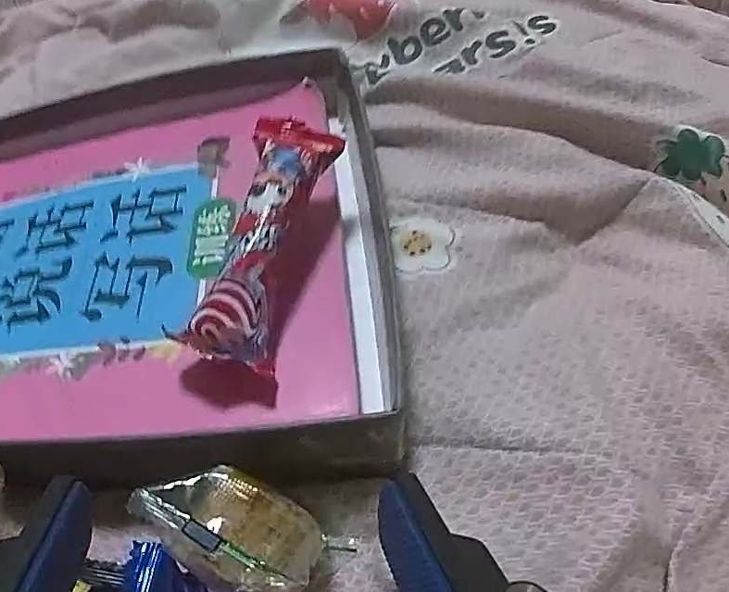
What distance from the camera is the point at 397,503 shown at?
107 mm

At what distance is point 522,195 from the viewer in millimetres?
236

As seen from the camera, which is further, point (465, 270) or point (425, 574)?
point (465, 270)

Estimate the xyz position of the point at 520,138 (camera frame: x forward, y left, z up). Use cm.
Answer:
(25.5, -7.5, 7.3)

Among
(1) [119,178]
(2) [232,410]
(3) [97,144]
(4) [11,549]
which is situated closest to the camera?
(4) [11,549]

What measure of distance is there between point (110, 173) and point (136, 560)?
21.9cm

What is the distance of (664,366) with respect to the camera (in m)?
0.171

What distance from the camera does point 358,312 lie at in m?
0.205

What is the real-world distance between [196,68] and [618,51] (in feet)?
0.806

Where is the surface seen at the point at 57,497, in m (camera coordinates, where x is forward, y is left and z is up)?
(0.091, 0.057, -0.038)

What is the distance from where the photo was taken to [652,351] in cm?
17.6

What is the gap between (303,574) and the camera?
0.127 m

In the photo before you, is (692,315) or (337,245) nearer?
(692,315)

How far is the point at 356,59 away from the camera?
333 mm

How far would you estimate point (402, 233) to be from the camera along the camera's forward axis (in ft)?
0.783

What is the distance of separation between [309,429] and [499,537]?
0.061m

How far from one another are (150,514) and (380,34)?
305 mm

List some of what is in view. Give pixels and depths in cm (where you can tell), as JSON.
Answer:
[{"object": "pink patterned quilt", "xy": [663, 339], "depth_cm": 17.9}, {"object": "red bar", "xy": [265, 246], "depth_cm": 19.0}, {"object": "shallow tray", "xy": [381, 246], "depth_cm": 19.8}, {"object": "clear-wrapped pastry", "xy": [237, 534]}]
